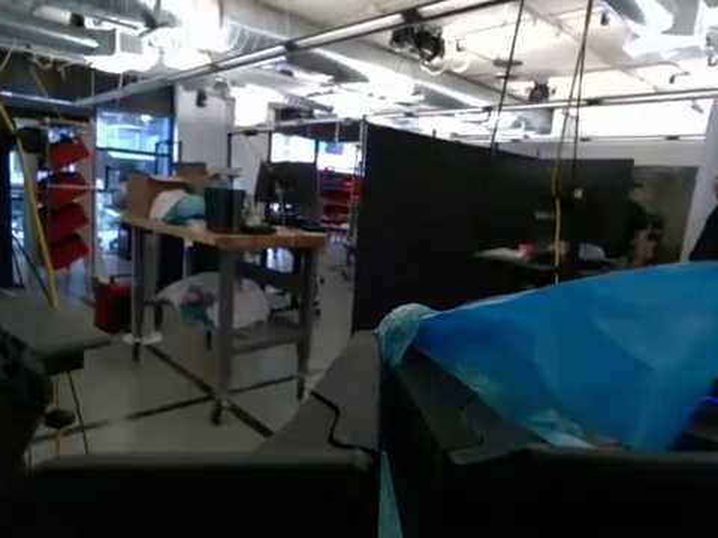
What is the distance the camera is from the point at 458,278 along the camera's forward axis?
299.6 centimetres

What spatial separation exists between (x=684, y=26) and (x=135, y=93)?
493.0cm

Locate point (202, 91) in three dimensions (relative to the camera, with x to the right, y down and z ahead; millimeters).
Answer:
(-1692, -1913, 5144)

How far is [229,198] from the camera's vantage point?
97.89 inches

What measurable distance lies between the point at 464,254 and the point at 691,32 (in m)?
2.527

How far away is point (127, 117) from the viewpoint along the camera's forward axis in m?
5.002

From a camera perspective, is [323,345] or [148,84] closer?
[323,345]

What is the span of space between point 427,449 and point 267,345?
2.732m

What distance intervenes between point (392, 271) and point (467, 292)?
1.792 ft

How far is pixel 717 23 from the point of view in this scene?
13.050 ft

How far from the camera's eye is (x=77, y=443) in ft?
7.183

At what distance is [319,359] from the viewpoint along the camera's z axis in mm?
3529

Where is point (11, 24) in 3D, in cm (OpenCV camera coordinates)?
(-320.0, -225.2, 423.6)

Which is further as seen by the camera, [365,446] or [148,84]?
[148,84]

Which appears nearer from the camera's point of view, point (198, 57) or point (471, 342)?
point (471, 342)

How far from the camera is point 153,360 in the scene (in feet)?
10.531

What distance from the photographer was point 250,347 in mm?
2614

